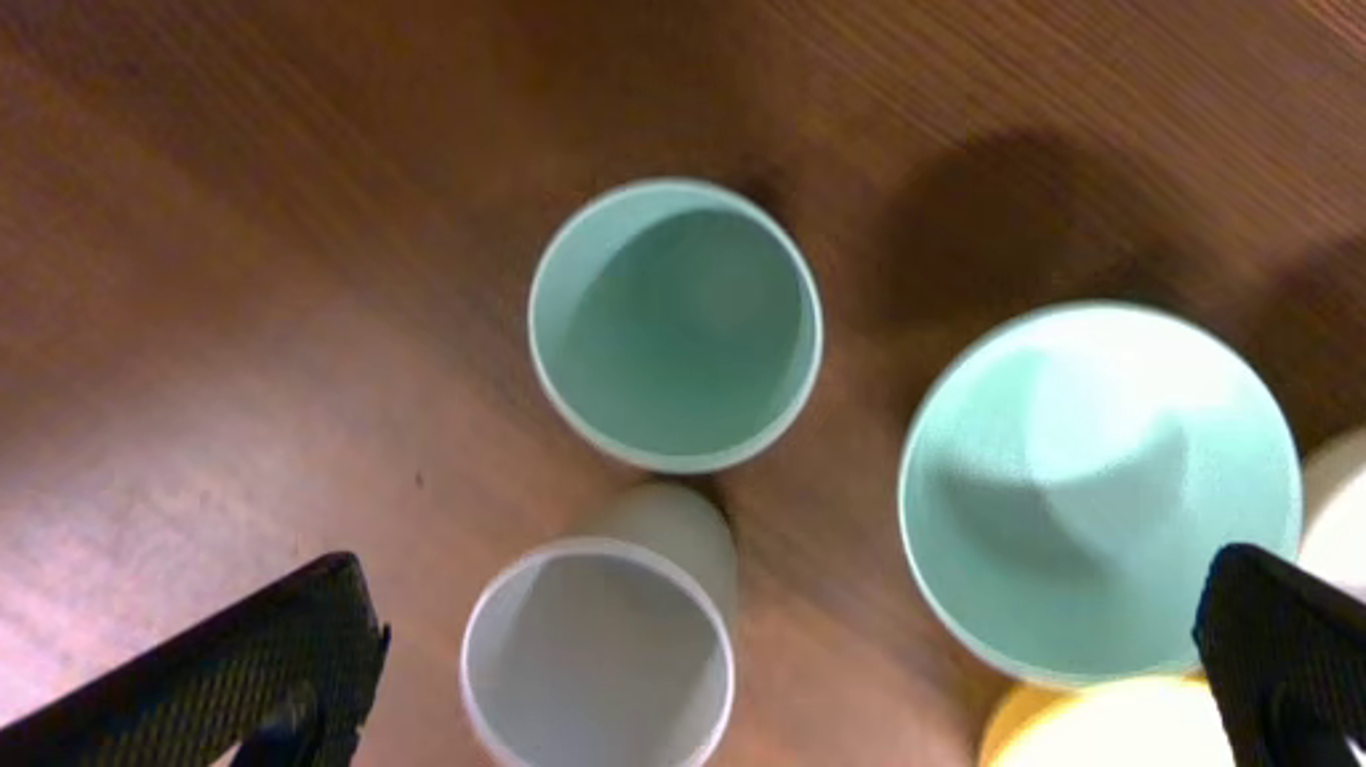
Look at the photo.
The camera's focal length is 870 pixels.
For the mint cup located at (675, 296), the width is 8.1 cm.
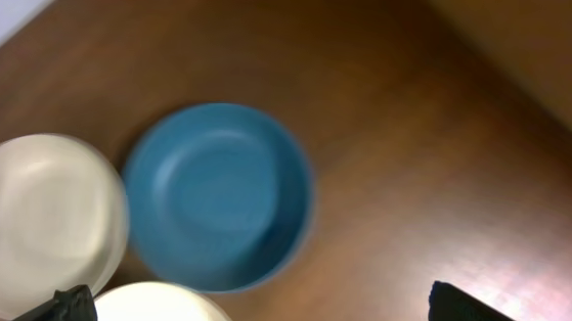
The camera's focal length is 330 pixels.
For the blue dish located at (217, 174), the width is 20.6 cm.
